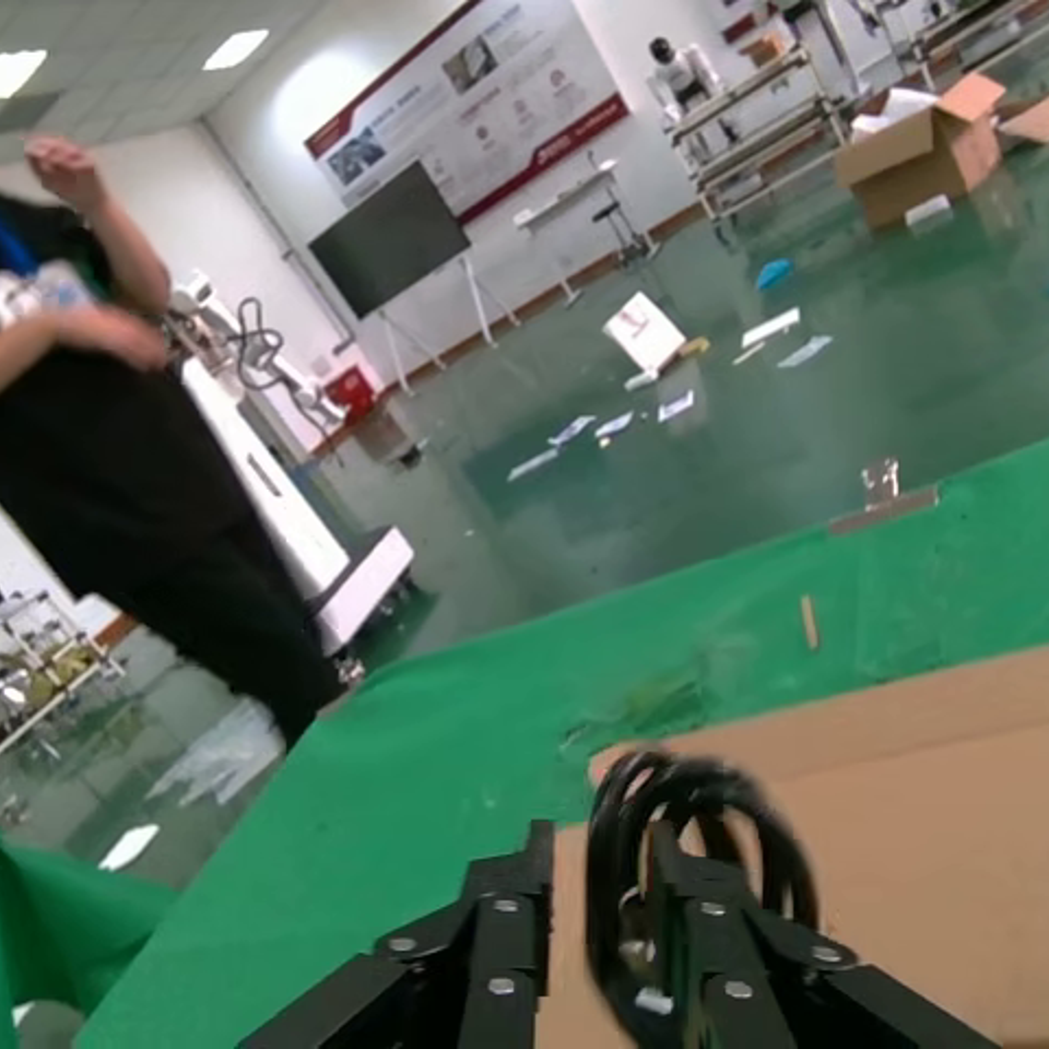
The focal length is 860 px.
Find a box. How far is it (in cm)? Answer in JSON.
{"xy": [938, 151], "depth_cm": 357.1}
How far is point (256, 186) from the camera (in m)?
7.328
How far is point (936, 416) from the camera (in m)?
2.402
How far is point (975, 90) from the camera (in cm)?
359.1
